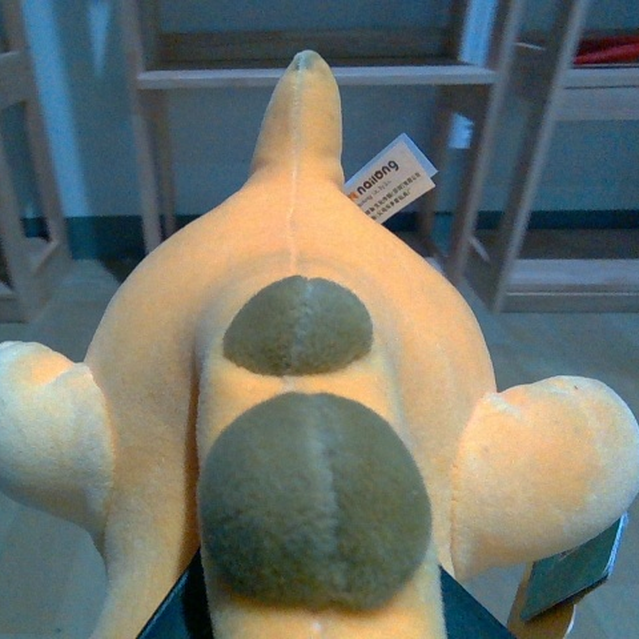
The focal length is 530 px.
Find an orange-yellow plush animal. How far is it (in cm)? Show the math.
Pixel: (297, 226)
Edges: (106, 594), (453, 289)
Apparent size = √((453 - 106)² + (594 - 289)²) = 462 px
Actual size ≈ 10.7 cm
Distance = focal length · actual size / apparent size = 530 · 10.7 / 462 = 12.3 cm
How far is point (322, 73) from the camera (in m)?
0.145
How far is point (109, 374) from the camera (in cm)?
12.3
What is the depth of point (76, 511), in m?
0.122
